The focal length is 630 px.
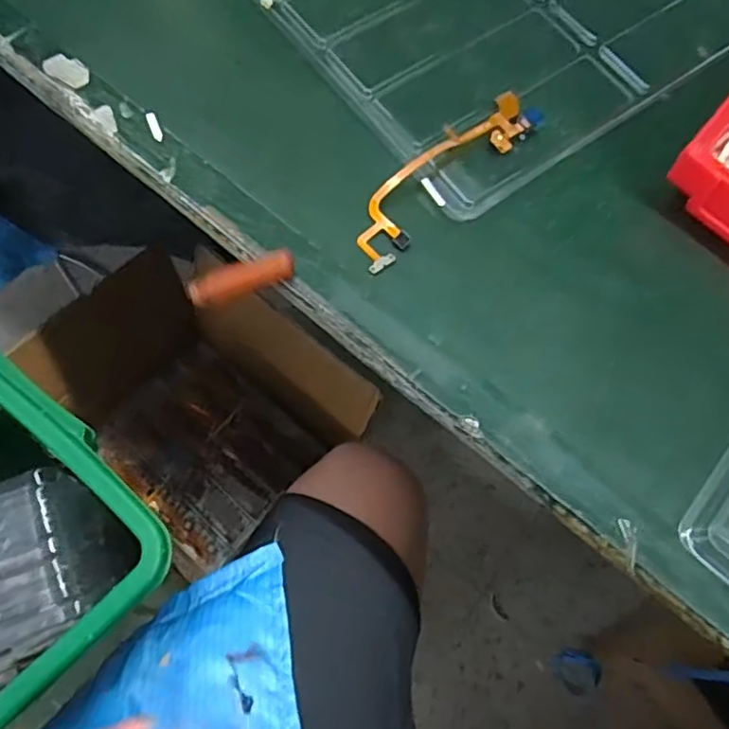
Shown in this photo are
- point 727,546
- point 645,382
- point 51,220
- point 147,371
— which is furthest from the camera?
point 147,371

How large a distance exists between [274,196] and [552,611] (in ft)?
2.783

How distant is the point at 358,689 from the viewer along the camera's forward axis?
402mm

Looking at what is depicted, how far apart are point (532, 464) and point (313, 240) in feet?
0.472

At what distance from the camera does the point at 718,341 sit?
30.0 cm

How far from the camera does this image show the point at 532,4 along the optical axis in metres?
0.371

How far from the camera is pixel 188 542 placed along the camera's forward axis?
81.6 cm

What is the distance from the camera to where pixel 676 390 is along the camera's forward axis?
0.289 m

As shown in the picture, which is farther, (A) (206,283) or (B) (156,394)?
(B) (156,394)

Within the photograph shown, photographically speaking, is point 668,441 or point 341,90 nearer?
point 668,441

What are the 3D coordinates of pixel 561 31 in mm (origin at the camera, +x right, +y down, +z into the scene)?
(114, -192, 365)

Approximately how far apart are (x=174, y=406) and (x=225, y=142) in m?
0.625

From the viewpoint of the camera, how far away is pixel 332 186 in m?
0.319

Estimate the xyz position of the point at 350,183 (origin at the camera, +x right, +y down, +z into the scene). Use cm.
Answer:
(-0.7, -9.1, 31.9)

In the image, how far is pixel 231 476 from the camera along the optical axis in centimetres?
86.1

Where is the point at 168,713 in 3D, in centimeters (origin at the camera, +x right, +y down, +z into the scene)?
(-11.6, 20.6, 37.4)

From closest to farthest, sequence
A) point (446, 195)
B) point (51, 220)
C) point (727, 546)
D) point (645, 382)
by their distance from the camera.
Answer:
1. point (727, 546)
2. point (645, 382)
3. point (446, 195)
4. point (51, 220)

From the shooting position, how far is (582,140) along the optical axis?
337 millimetres

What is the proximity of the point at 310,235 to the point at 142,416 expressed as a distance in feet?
2.185

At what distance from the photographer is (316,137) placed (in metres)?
0.329

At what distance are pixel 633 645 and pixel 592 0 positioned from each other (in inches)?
33.57

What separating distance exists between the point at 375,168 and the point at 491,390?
130mm

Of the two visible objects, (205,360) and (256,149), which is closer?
(256,149)
